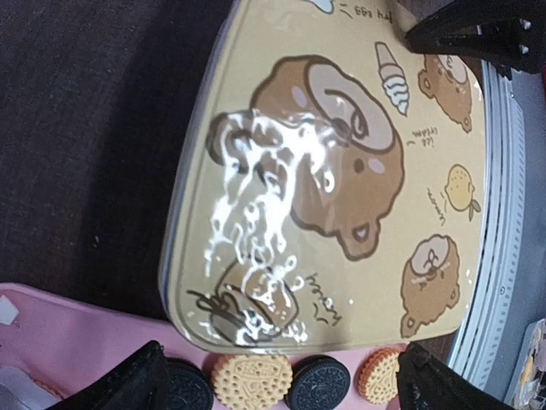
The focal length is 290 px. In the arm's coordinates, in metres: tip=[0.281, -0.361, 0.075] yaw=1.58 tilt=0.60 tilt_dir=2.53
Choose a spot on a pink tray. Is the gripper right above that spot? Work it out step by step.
Pink tray: at (66, 342)
Where the gripper would land: (282, 361)
Offset right in the picture ≈ -0.099 m
Offset up in the picture ≈ -0.015 m, ignoring height (the point only appears above the landing spot because of the viewpoint)
Picture right, in the arm's axes = (cos(yaw), sin(yaw)) = (cos(1.58), sin(1.58)) = (-0.009, 1.000)
Picture up, in the arm's axes = (-sin(yaw), cos(yaw)) = (-1.000, -0.009)
Move = offset right * picture right + offset up * picture up = -0.099 * (-0.009, 1.000) + (-0.015) * (-1.000, -0.009) = (0.016, -0.099) m
New position = tip + move = (0.281, -0.361) + (0.016, -0.099) = (0.297, -0.460) m
Distance to move = sqrt(0.016^2 + (-0.099)^2) = 0.100 m
Lined up (within 0.02 m)? 0.100 >= 0.02, so no
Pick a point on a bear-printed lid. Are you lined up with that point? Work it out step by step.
Bear-printed lid: at (327, 219)
Where the gripper would land: (282, 361)
Offset right in the picture ≈ 0.018 m
Offset up in the picture ≈ 0.051 m
Picture right, in the arm's axes = (cos(yaw), sin(yaw)) = (cos(1.58), sin(1.58)) = (-0.009, 1.000)
Picture up, in the arm's axes = (-sin(yaw), cos(yaw)) = (-1.000, -0.009)
Move = offset right * picture right + offset up * picture up = 0.018 * (-0.009, 1.000) + 0.051 * (-1.000, -0.009) = (-0.051, 0.018) m
New position = tip + move = (0.281, -0.361) + (-0.051, 0.018) = (0.230, -0.343) m
Distance to move = sqrt((-0.051)^2 + 0.018^2) = 0.054 m
Lined up (within 0.02 m)? 0.054 >= 0.02, so no
